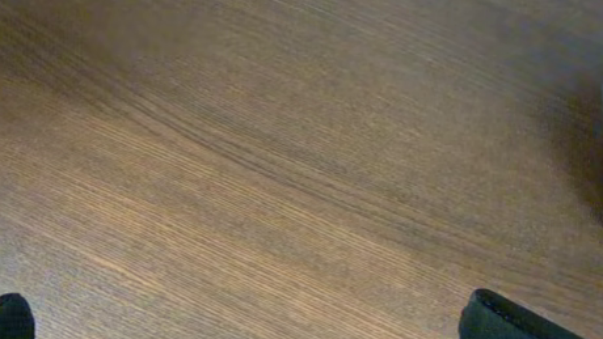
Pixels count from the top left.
Prompt: How far from the camera would you say point x=85, y=128 is (centimetres)? Just the number.
Response: 31.1

Prompt: I want to know how far point x=143, y=1 is from the camera. I need it in centimetres. Just the number.
Response: 36.4

Prompt: Report the depth value at point x=55, y=310. I need it in centimetres. Just the number.
Response: 26.3

